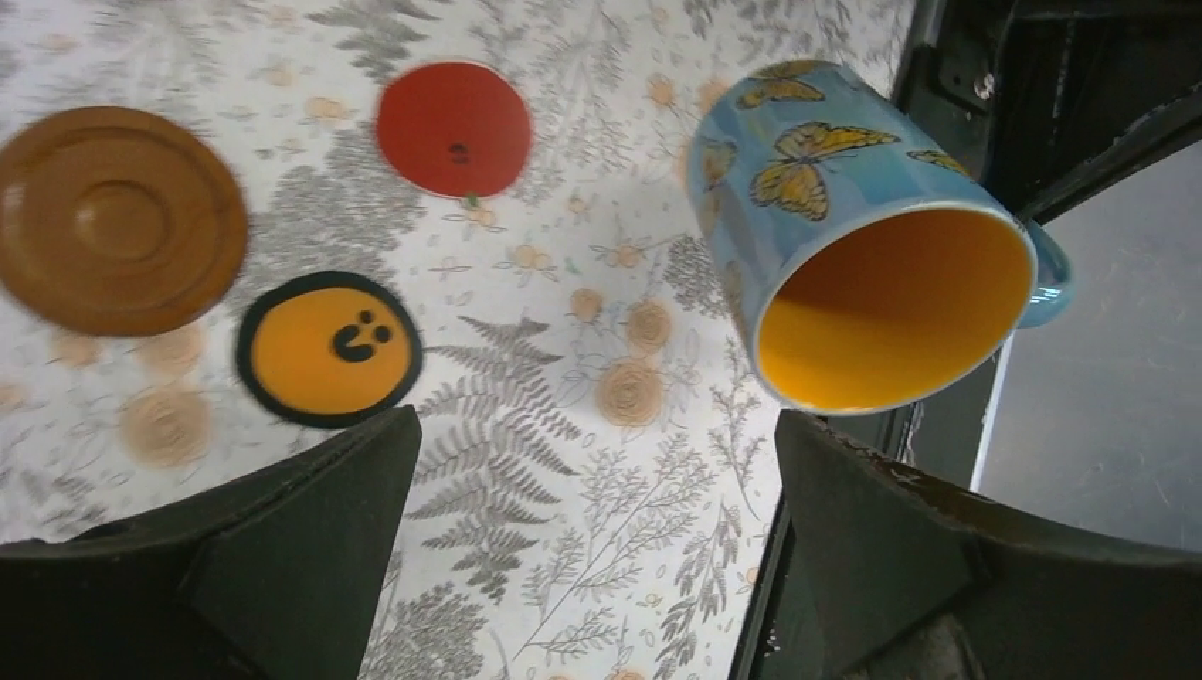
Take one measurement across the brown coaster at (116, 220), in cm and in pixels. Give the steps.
Physical size ~ 10.9 cm
Edge pixels: (124, 108), (124, 336)
Apparent size = 336 - 108 = 228 px
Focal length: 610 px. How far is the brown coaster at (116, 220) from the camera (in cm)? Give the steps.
Distance from the camera = focal length * physical size / apparent size = 610 * 10.9 / 228 = 29.2 cm
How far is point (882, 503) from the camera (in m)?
0.092
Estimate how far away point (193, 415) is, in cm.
29.9
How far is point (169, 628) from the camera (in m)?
0.064
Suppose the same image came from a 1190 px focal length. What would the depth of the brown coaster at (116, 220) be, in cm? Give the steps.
Distance from the camera = focal length * physical size / apparent size = 1190 * 10.9 / 228 = 56.9 cm
